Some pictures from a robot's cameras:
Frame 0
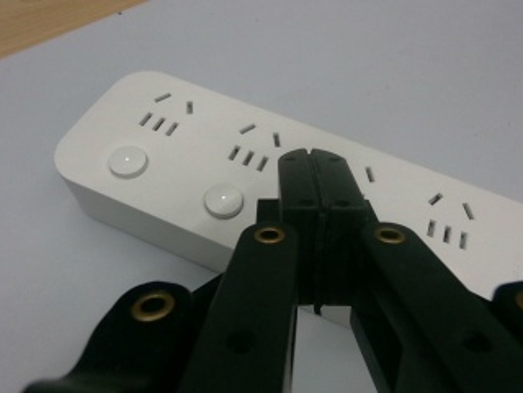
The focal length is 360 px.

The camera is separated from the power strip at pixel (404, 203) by 5.5 inches.
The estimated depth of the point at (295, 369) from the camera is 5.3 inches.
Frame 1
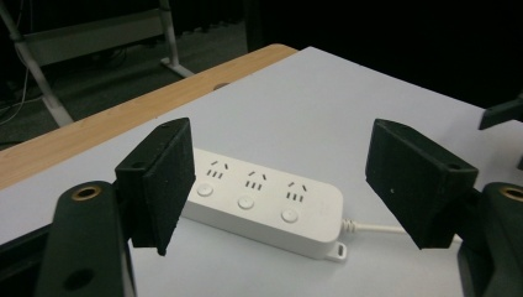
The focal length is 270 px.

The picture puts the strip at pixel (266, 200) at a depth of 10.1 inches.
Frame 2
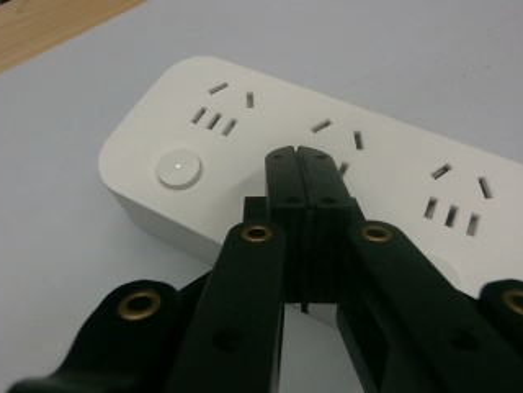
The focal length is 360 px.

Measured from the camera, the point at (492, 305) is 2.3 inches away.
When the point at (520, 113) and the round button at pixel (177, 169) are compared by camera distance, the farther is the point at (520, 113).
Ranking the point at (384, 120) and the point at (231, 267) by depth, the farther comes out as the point at (384, 120).
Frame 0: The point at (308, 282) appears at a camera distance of 3.5 inches.
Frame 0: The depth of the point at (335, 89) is 8.5 inches.
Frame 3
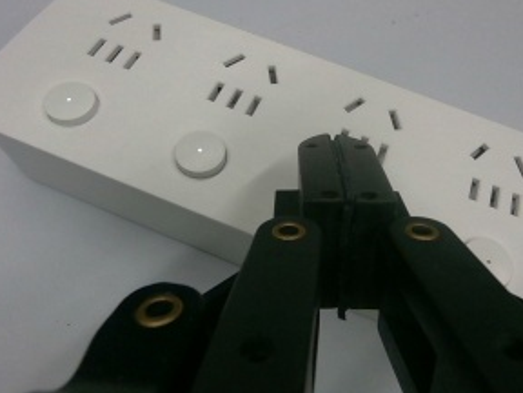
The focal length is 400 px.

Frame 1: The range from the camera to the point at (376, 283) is 9.2 inches.
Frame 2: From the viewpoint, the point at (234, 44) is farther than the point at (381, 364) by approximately 4.9 inches.
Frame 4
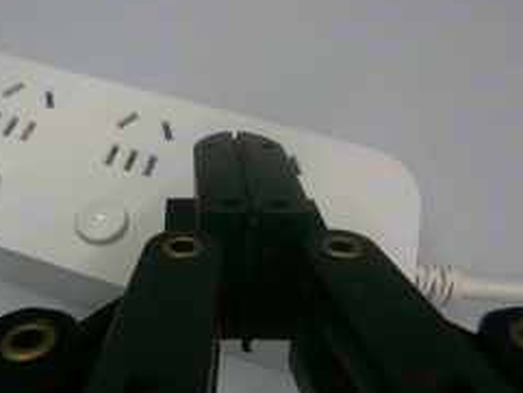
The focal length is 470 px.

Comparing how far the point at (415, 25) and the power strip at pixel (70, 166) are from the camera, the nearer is the power strip at pixel (70, 166).
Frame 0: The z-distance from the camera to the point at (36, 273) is 6.0 inches.
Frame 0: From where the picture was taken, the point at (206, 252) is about 5.6 inches away.
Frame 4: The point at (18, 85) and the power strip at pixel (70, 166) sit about 1.6 inches from each other.
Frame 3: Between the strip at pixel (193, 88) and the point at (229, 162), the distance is 1.2 inches.
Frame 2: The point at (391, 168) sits 4.5 inches from the camera.
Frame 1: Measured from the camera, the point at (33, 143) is 14.1 inches away.
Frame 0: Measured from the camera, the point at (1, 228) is 6.4 inches away.
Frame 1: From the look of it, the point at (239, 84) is 18.6 inches from the camera.
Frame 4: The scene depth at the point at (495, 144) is 8.0 inches.
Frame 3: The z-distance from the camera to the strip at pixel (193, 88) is 5.0 inches.
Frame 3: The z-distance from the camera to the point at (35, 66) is 5.1 inches.
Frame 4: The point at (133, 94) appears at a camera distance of 6.2 inches.
